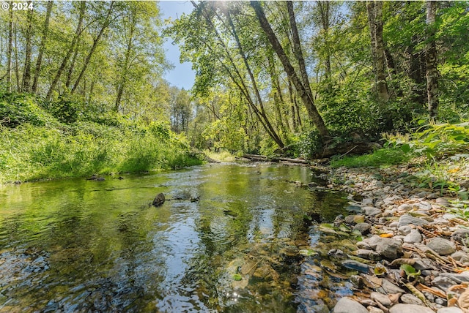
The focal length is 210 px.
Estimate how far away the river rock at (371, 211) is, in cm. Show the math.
Opposite edges: (362, 209), (381, 211)
Real size ≈ 28.9 cm
Apparent size = sqrt((381 - 362)^2 + (211 - 209)^2) = 19 px
Distance = focal length * real size / apparent size = 210 * 28.9 / 19 = 319.4 cm
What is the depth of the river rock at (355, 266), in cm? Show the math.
Opposite edges: (341, 261), (369, 269)
Real size ≈ 26.7 cm
Apparent size = sqrt((369 - 341)^2 + (269 - 261)^2) = 29 px
Distance = focal length * real size / apparent size = 210 * 26.7 / 29 = 193.3 cm
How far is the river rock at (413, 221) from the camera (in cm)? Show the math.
Opposite edges: (398, 222), (428, 222)
Real size ≈ 35.7 cm
Apparent size = 428 - 398 = 30 px
Distance = focal length * real size / apparent size = 210 * 35.7 / 30 = 249.9 cm
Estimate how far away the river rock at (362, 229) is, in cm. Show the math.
Opposite edges: (353, 229), (371, 229)
Real size ≈ 23.1 cm
Apparent size = 371 - 353 = 18 px
Distance = focal length * real size / apparent size = 210 * 23.1 / 18 = 269.5 cm
